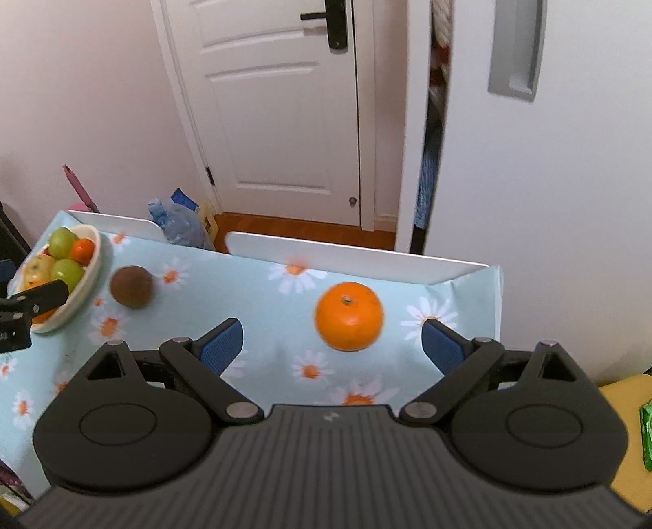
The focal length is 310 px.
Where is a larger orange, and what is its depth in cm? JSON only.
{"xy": [349, 311], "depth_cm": 23.3}
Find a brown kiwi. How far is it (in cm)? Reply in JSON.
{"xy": [132, 283], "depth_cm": 28.3}
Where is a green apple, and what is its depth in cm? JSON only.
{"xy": [69, 270], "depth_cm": 27.6}
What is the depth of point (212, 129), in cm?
124.0
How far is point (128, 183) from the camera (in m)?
1.011
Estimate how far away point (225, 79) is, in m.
1.048
